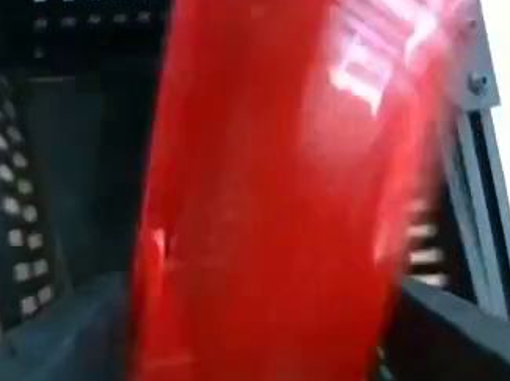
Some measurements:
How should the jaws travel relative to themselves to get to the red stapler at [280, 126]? 0.0 centimetres to the right, 3.9 centimetres up and 1.7 centimetres back, gripper frame.
